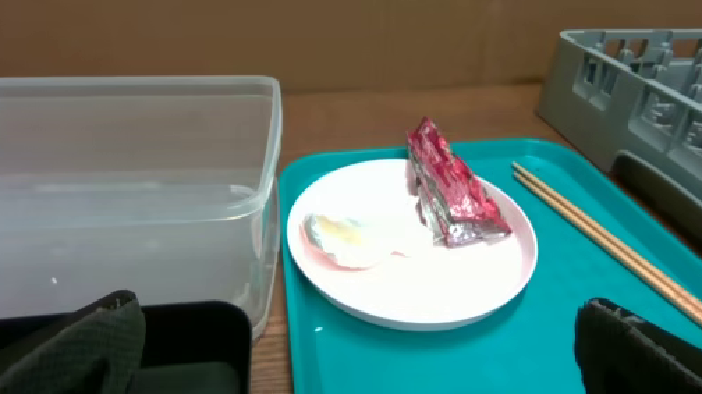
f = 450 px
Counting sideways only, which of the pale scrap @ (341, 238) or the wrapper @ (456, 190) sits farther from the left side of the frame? the wrapper
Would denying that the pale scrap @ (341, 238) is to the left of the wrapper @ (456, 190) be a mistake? yes
